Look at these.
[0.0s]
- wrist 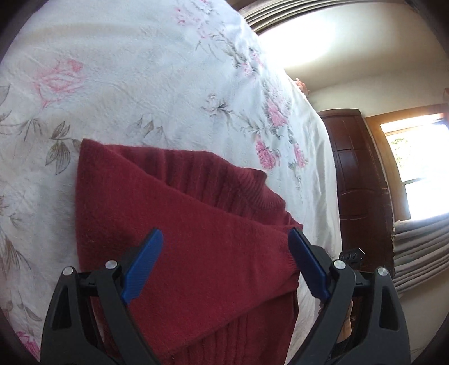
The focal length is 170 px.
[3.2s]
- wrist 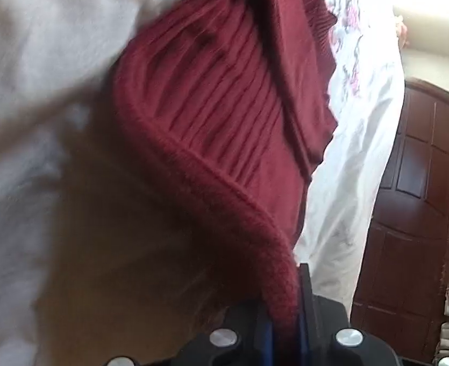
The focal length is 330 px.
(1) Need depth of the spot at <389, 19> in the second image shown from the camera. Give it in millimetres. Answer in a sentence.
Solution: The distance between the lens and the spot at <389, 19> in the second image shown is 1299 millimeters.
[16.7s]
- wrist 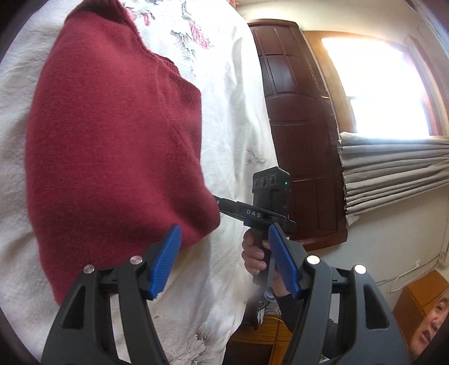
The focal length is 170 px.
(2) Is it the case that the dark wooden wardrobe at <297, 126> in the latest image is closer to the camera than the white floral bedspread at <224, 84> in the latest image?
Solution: No.
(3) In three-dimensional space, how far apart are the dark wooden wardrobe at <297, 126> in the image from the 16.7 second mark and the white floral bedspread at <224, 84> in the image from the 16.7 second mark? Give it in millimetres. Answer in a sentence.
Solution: The straight-line distance between the dark wooden wardrobe at <297, 126> in the image from the 16.7 second mark and the white floral bedspread at <224, 84> in the image from the 16.7 second mark is 601 millimeters.
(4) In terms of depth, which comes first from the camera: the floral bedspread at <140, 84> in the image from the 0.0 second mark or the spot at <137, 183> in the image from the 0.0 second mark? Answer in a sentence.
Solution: Checking the floral bedspread at <140, 84> in the image from the 0.0 second mark against the spot at <137, 183> in the image from the 0.0 second mark, the one with less depth is the spot at <137, 183> in the image from the 0.0 second mark.
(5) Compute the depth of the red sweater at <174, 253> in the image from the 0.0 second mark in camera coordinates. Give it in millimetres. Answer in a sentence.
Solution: The camera sees the red sweater at <174, 253> in the image from the 0.0 second mark at a depth of 150 millimeters.
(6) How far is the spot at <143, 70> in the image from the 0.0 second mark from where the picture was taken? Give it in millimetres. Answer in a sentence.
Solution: From where the picture was taken, the spot at <143, 70> in the image from the 0.0 second mark is about 179 millimeters away.
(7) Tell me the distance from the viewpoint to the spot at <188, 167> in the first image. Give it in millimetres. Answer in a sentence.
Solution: The z-distance from the camera to the spot at <188, 167> in the first image is 193 millimeters.
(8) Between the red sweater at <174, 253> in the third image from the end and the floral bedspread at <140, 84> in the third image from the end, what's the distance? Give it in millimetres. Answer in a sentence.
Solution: The real-world distance between the red sweater at <174, 253> in the third image from the end and the floral bedspread at <140, 84> in the third image from the end is approximately 203 millimeters.
